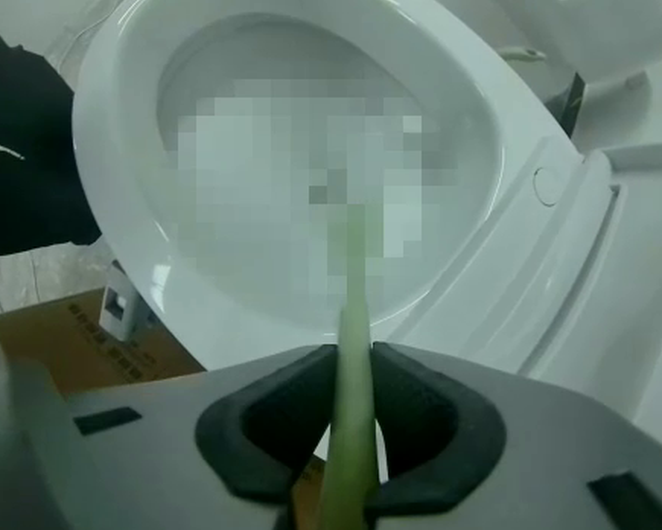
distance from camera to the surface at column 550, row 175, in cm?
12.7

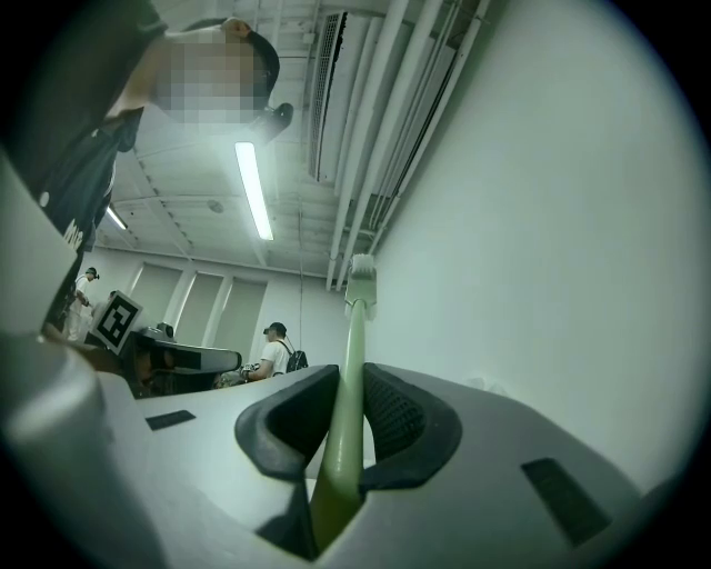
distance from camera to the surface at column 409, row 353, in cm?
97.2

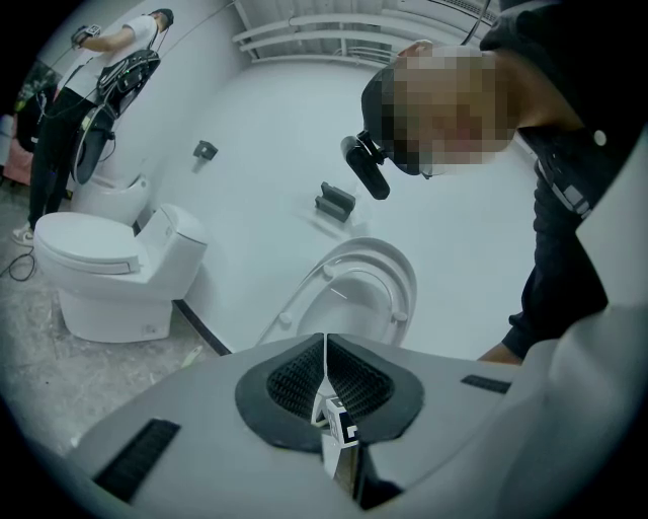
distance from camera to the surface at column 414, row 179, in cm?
66.3

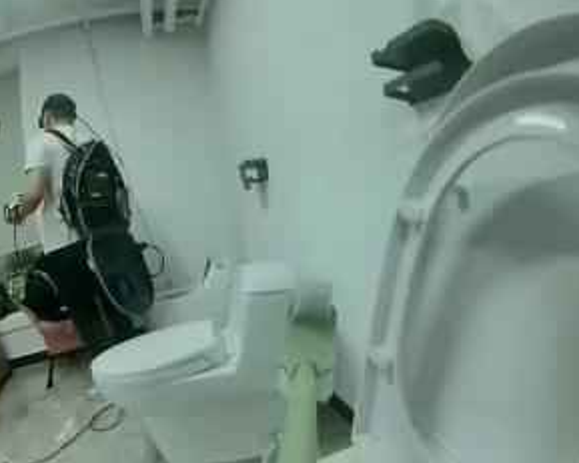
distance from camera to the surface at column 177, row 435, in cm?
82.3

